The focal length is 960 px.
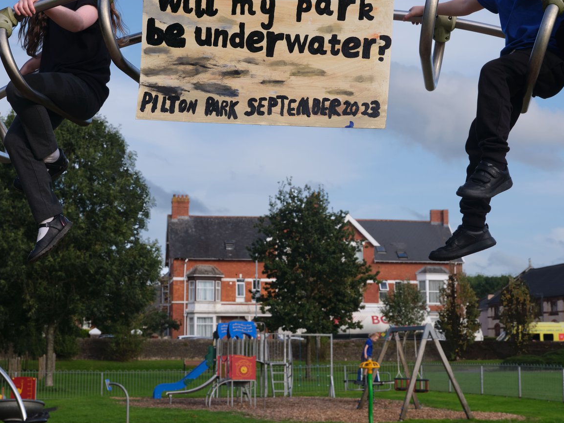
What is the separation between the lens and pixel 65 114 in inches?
168

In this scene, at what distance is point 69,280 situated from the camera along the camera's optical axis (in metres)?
39.1

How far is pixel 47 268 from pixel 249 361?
12.1m

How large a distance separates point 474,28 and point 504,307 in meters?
55.7

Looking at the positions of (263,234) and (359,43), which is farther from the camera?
(263,234)

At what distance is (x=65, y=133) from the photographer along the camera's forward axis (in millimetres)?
29717

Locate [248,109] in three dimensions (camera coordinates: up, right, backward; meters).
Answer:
(0.43, -0.14, -4.02)

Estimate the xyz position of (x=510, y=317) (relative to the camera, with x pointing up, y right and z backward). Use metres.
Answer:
(-6.33, 13.73, -58.78)

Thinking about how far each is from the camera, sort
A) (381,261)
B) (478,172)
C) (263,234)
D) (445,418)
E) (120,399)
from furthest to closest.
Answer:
(381,261)
(263,234)
(120,399)
(445,418)
(478,172)

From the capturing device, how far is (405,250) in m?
77.0

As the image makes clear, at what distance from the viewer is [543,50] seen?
3.69m

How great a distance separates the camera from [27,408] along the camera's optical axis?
935 cm

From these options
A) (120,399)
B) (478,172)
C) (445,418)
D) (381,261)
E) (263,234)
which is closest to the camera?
(478,172)

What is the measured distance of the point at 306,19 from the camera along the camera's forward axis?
157 inches

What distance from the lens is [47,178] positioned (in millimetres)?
4362

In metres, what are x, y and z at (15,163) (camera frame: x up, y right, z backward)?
(0.22, -1.21, -4.31)

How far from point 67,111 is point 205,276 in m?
70.4

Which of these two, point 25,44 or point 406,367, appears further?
point 406,367

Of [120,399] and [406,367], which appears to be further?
[120,399]

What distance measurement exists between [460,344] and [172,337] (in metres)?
28.3

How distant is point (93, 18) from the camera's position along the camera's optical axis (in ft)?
14.0

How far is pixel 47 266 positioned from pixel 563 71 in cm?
3672

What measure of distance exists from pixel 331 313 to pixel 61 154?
4953 centimetres
